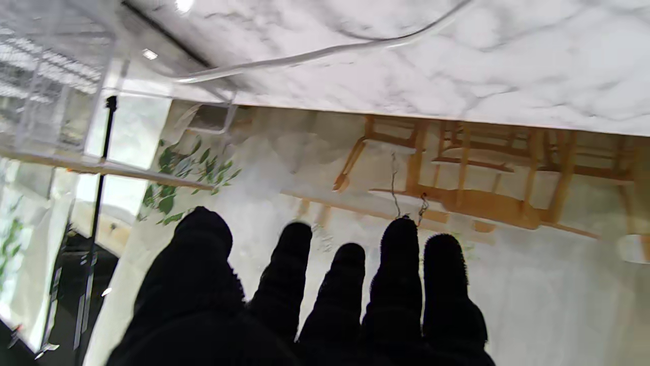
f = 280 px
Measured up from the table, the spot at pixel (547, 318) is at ten inches.
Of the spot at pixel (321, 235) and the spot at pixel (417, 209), the spot at pixel (321, 235) is higher.
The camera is six inches above the table.
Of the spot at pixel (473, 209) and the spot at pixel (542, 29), the spot at pixel (542, 29) is lower.
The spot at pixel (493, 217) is four inches above the table.
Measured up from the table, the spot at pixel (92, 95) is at four inches.
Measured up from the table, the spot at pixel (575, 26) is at zero inches.
